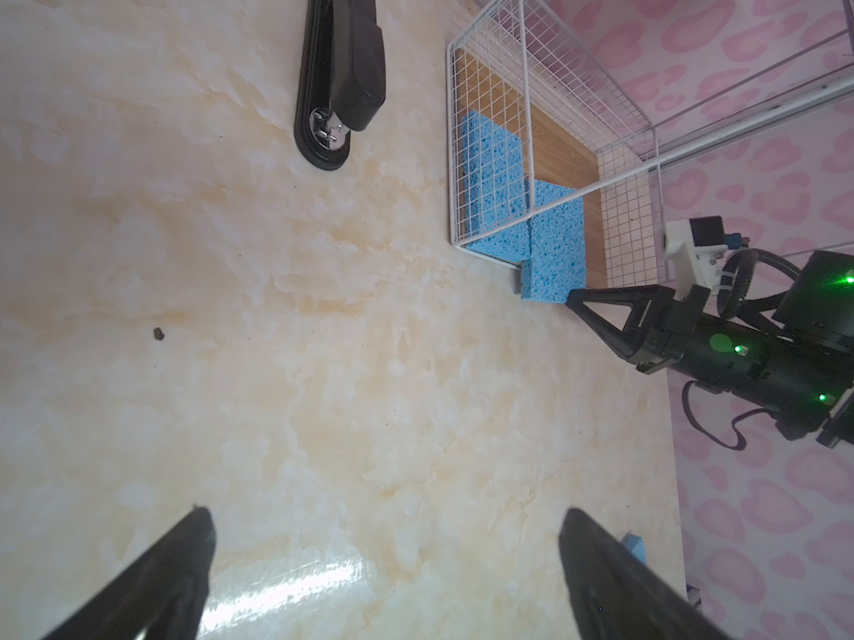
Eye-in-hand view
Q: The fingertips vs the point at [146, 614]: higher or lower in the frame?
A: higher
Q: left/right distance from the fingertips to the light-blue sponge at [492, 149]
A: 0.106 m to the right
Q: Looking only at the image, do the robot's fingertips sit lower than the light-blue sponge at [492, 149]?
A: yes
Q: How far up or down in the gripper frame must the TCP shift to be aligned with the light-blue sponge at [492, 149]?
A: 0.071 m up
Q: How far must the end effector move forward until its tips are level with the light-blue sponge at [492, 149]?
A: 0.312 m
